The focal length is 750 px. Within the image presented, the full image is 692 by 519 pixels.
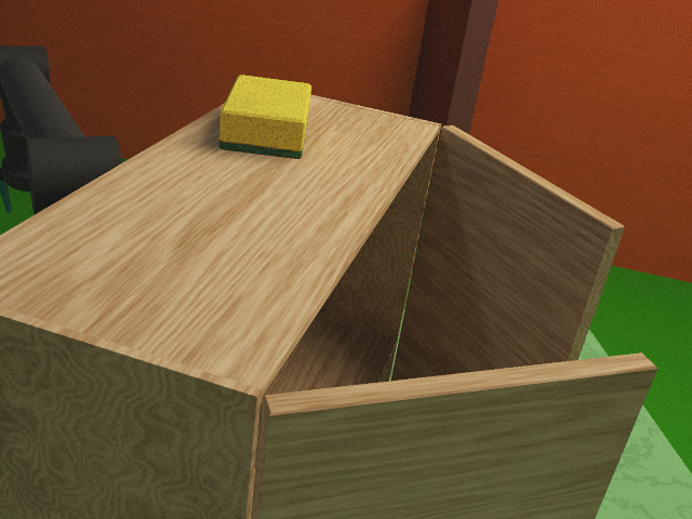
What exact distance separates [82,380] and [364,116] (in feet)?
1.366

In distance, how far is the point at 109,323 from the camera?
1.229 feet

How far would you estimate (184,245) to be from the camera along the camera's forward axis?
451 mm

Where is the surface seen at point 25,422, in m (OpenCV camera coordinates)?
(-0.171, 0.087, 0.399)

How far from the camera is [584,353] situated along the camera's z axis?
1.316 metres

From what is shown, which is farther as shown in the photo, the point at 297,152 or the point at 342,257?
the point at 297,152

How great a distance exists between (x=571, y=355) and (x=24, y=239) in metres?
0.424

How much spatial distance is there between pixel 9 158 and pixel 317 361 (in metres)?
0.521

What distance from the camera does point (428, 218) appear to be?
0.752 metres

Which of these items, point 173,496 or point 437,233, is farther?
point 437,233

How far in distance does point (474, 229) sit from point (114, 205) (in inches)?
13.43

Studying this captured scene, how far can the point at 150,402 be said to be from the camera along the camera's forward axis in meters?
0.363

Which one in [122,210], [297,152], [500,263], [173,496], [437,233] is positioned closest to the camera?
[173,496]

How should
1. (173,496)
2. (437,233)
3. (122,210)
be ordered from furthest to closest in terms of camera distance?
(437,233) > (122,210) > (173,496)

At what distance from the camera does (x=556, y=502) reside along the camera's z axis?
0.439 metres

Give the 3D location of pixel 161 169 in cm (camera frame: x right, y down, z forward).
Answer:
(-13.4, -6.6, 54.4)

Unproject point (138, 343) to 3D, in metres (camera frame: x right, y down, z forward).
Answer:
(-0.101, 0.041, 0.364)

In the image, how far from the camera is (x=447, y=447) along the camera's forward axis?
0.382 metres

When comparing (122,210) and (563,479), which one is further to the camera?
(122,210)

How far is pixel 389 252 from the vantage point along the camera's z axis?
787 millimetres

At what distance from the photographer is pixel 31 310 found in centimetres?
37.6

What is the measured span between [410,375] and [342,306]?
0.107m

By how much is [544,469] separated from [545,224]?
0.250 meters
